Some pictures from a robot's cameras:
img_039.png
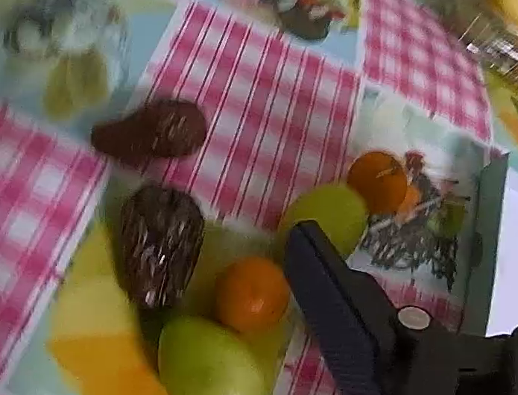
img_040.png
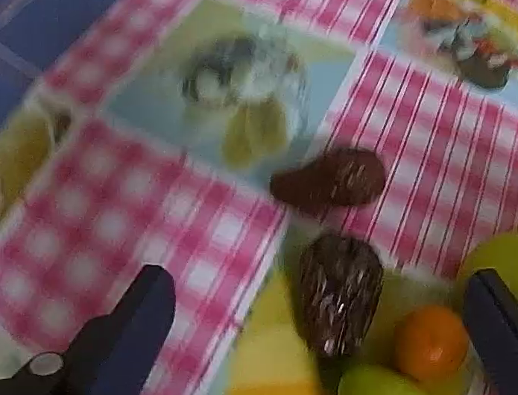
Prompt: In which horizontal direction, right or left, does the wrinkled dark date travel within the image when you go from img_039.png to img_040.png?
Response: right

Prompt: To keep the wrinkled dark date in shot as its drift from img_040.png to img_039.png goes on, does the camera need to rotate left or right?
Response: left

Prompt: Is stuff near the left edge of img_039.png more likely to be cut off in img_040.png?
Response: no

